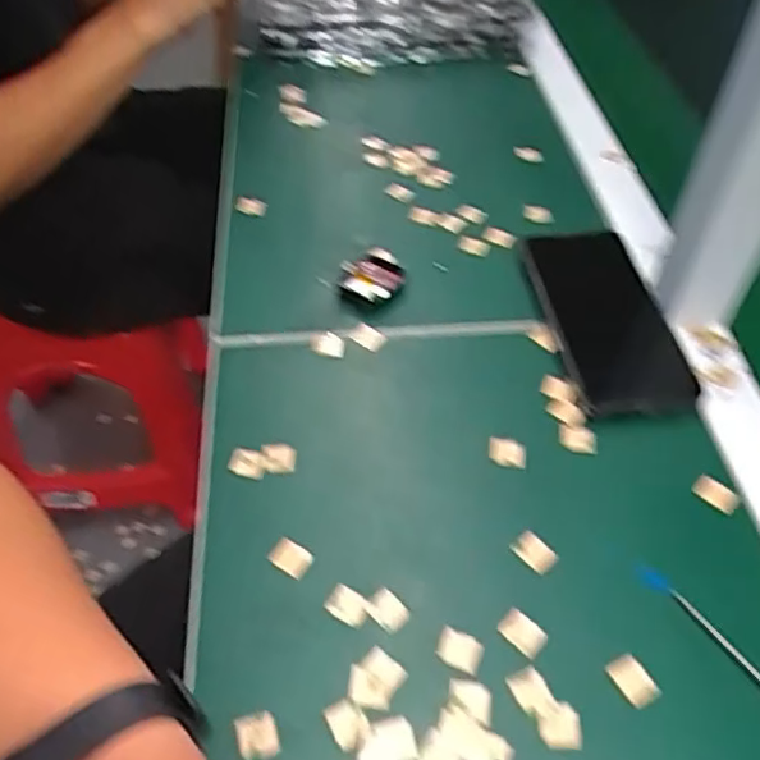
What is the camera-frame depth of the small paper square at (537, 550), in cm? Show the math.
Edges: (517, 538), (551, 569)
Real size across the line of sight ~ 2.4 cm
Size in the image = sqrt((551 - 517)**2 + (569 - 538)**2) = 46 px
Focal length ~ 750 px
Distance from the camera = focal length * real size / size in the image = 750 * 2.4 / 46 = 39.1 cm
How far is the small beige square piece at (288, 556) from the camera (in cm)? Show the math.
Edges: (274, 546), (308, 570)
Real size across the line of sight ~ 2.1 cm
Size in the image = sqrt((308 - 274)**2 + (570 - 546)**2) = 42 px
Distance from the camera = focal length * real size / size in the image = 750 * 2.1 / 42 = 37.5 cm
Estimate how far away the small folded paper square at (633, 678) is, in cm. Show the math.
Edges: (616, 658), (650, 704)
Real size across the line of sight ~ 2.6 cm
Size in the image = sqrt((650 - 616)**2 + (704 - 658)**2) = 57 px
Distance from the camera = focal length * real size / size in the image = 750 * 2.6 / 57 = 34.2 cm
